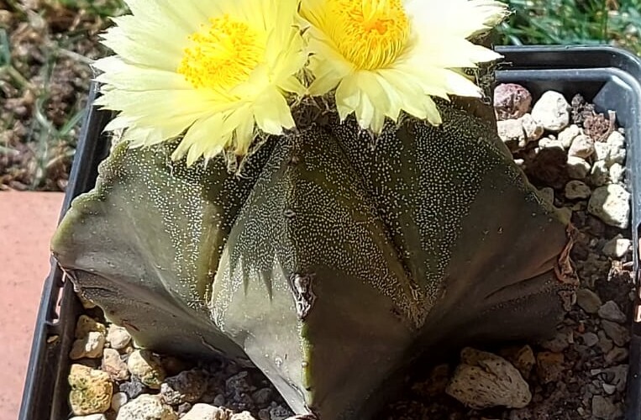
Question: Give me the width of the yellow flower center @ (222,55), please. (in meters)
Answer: About 0.015 meters, judging by the image.

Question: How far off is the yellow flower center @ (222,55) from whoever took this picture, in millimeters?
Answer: 265 millimeters from the camera.

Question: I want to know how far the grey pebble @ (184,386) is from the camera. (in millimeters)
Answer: Roughly 341 millimeters from the viewpoint.

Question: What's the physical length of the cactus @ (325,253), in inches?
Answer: Maybe 3.8 inches.

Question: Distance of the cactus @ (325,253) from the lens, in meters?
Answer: Roughly 0.270 meters from the viewpoint.

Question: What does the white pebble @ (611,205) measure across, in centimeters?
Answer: About 0.9 centimeters across.

